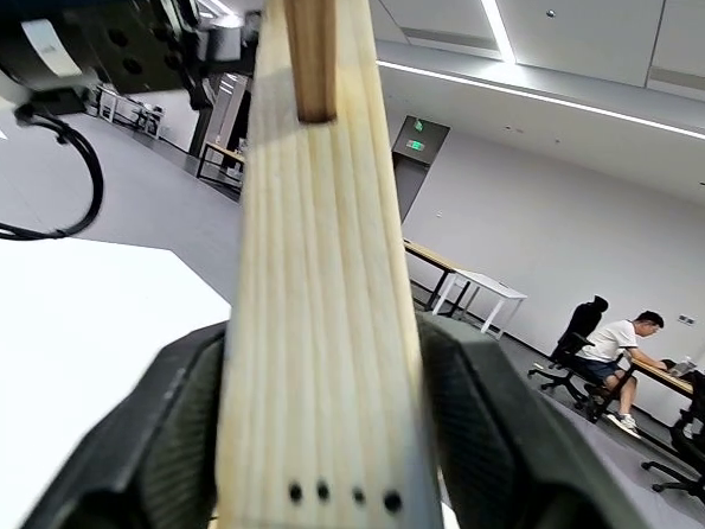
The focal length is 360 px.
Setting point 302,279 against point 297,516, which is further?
point 302,279

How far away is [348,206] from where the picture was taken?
90 millimetres

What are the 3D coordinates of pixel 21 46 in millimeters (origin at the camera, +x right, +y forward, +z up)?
(-140, 151, 93)

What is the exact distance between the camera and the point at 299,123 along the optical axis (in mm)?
103

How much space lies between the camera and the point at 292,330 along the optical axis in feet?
0.256

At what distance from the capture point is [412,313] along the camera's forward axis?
82mm

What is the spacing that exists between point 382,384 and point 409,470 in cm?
1.6

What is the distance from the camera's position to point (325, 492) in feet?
0.208

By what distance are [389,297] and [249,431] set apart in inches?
1.58

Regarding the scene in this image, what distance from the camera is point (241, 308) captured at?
81mm

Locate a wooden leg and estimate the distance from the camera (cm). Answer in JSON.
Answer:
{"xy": [318, 269], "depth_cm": 8.4}

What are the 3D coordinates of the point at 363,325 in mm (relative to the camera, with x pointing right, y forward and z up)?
(2, 78, -14)

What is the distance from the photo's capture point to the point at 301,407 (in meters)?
0.071

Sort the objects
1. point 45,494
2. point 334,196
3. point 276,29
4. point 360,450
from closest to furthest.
point 45,494, point 360,450, point 334,196, point 276,29

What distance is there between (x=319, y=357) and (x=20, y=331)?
20.59 inches

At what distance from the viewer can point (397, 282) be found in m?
0.083

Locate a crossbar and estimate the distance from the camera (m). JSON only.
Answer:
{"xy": [309, 43], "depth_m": 0.086}

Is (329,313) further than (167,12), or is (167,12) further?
(167,12)
